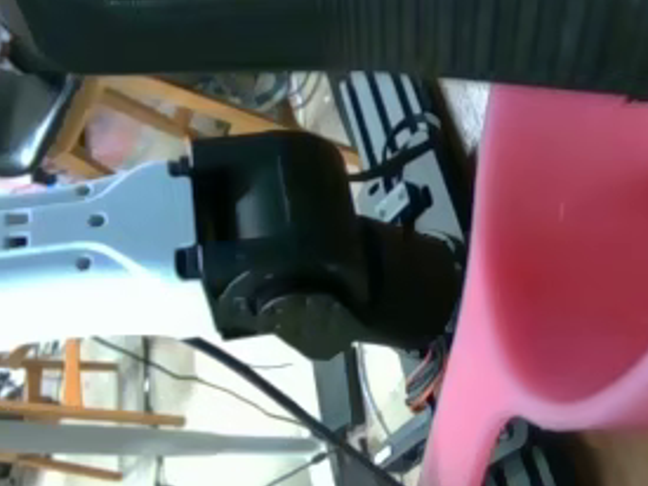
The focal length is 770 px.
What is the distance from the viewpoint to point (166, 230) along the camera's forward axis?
1.044ft

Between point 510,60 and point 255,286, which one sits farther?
point 255,286

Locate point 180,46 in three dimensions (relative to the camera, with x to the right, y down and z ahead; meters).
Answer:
(-0.013, -0.018, 0.075)

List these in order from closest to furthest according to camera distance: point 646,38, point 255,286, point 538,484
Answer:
point 646,38 < point 255,286 < point 538,484

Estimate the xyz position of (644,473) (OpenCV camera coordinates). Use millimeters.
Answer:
(142, 102, 318)

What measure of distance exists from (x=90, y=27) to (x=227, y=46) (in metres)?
0.015

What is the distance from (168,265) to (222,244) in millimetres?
22

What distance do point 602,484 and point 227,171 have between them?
0.718 ft

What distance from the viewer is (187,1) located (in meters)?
0.071

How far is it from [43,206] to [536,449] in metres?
0.239

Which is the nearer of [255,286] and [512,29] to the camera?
[512,29]

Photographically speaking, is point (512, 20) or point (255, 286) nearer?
point (512, 20)

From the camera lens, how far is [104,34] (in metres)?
0.079

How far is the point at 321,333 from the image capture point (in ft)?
1.113

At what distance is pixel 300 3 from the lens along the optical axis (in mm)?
65

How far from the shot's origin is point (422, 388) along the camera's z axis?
1.291 ft

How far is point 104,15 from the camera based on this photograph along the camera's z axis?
0.252ft

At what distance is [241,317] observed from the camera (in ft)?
1.047

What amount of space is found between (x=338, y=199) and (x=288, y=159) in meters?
0.027

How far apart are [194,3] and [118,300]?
0.264 m

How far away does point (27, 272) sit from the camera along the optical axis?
0.314m

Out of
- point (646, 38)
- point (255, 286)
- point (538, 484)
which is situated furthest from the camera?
point (538, 484)

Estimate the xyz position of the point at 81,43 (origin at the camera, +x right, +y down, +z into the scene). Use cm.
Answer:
(-2.4, -2.0, 8.2)
